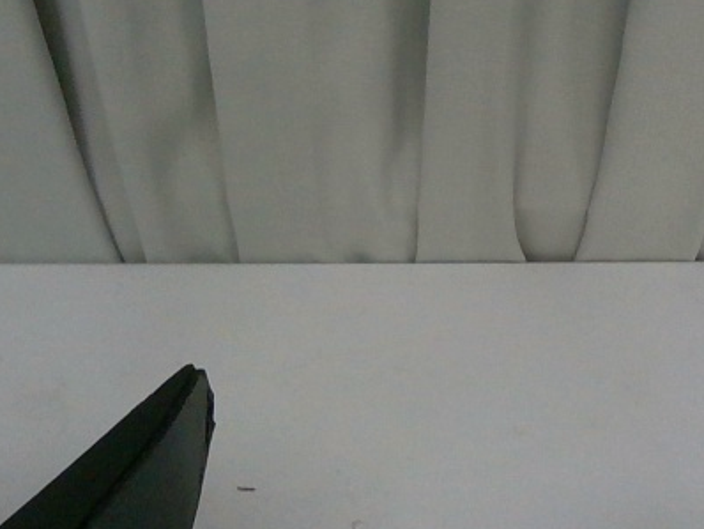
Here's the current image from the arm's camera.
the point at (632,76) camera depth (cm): 42.4
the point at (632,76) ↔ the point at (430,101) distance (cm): 12.9
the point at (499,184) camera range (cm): 49.7
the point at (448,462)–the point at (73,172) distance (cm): 33.6
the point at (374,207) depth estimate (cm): 52.7
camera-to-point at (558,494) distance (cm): 39.0
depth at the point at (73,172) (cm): 52.5
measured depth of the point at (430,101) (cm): 45.1
